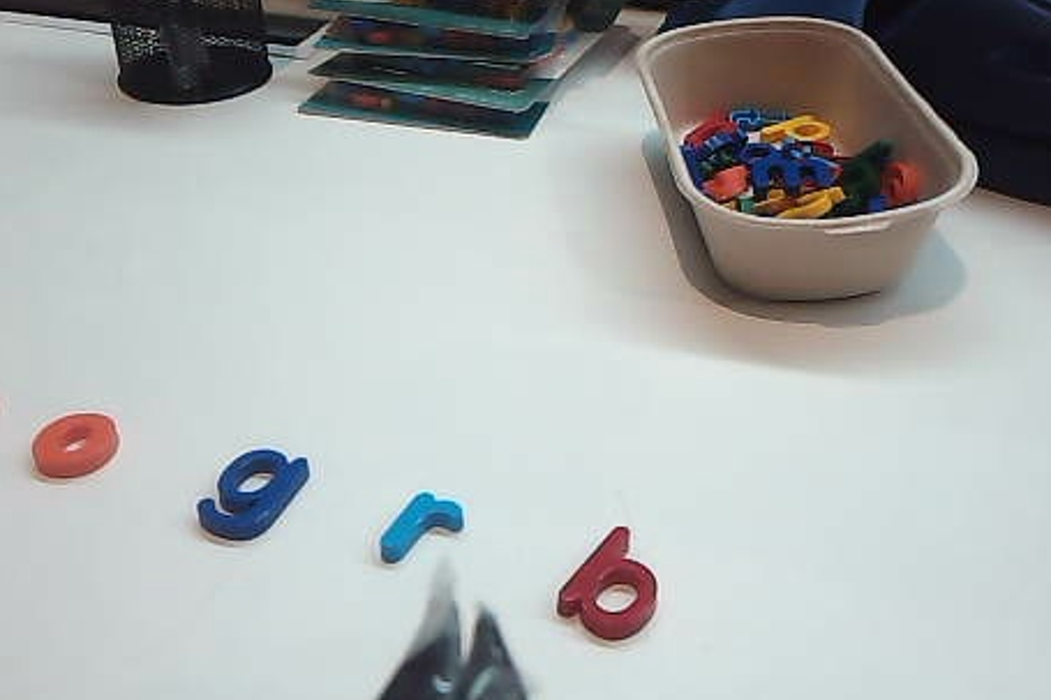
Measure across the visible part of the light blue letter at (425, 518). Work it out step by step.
Real size: about 2.5 cm
Opposite edges: (380, 541), (459, 502)
Size in pixels = sqrt((459 - 380)^2 + (541 - 502)^2) = 88 px
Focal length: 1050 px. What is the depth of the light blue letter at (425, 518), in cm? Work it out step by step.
Depth = focal length * real size / size in pixels = 1050 * 2.5 / 88 = 29.8 cm
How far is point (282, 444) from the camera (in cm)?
34.1
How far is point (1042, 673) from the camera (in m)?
0.27
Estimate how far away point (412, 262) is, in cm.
44.0
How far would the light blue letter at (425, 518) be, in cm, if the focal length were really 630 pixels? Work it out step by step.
Depth = focal length * real size / size in pixels = 630 * 2.5 / 88 = 17.9 cm
